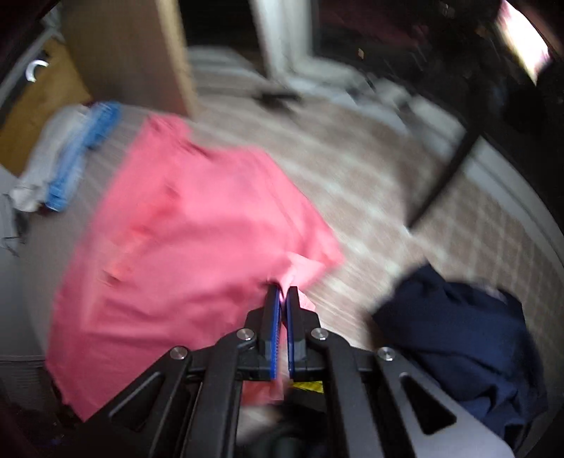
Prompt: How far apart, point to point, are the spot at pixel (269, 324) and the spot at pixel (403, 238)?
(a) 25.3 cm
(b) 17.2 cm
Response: b

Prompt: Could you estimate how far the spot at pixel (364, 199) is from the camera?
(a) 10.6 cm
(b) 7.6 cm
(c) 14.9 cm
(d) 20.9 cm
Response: d

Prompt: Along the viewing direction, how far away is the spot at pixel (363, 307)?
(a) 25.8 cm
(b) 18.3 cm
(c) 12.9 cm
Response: b

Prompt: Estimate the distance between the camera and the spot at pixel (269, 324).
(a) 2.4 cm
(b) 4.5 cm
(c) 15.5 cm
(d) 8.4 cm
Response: d

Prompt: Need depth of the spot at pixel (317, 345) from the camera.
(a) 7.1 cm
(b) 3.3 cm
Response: a

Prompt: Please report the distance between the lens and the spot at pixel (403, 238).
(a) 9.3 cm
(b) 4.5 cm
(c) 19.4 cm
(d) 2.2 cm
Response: c

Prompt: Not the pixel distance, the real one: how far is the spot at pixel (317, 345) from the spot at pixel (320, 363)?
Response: 0.7 cm

